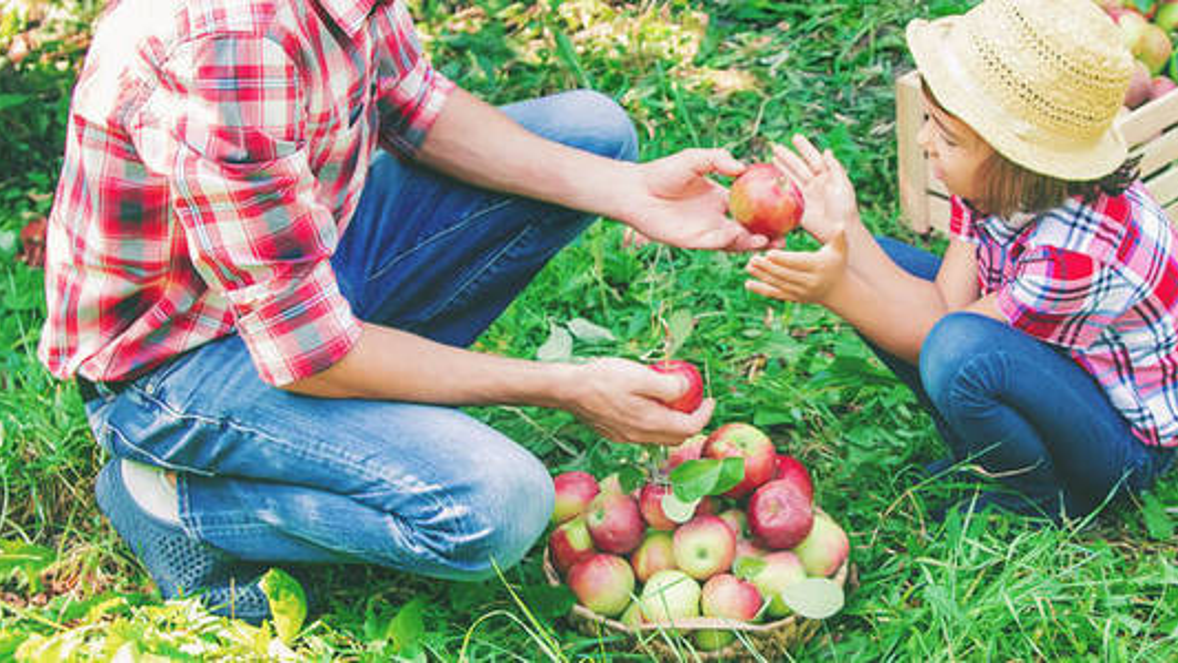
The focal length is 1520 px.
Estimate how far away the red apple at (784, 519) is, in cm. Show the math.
Opposite edges: (780, 479), (780, 550)
Real size ~ 11.2 cm
Size in the image = 550 - 479 = 71 px
Distance = focal length * real size / size in the image = 1520 * 11.2 / 71 = 239.8 cm
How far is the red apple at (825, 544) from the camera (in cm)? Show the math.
Opposite edges: (839, 524), (808, 575)
Real size ~ 9.6 cm
Size in the image = sqrt((839 - 808)**2 + (575 - 524)**2) = 60 px
Distance = focal length * real size / size in the image = 1520 * 9.6 / 60 = 243.2 cm
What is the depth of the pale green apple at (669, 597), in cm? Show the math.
Opposite edges: (637, 598), (700, 598)
Real size ~ 9.8 cm
Size in the image = 700 - 637 = 63 px
Distance = focal length * real size / size in the image = 1520 * 9.8 / 63 = 236.4 cm
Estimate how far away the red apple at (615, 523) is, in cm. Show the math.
Opposite edges: (615, 493), (615, 554)
Real size ~ 10.0 cm
Size in the image = 554 - 493 = 61 px
Distance = focal length * real size / size in the image = 1520 * 10.0 / 61 = 249.2 cm
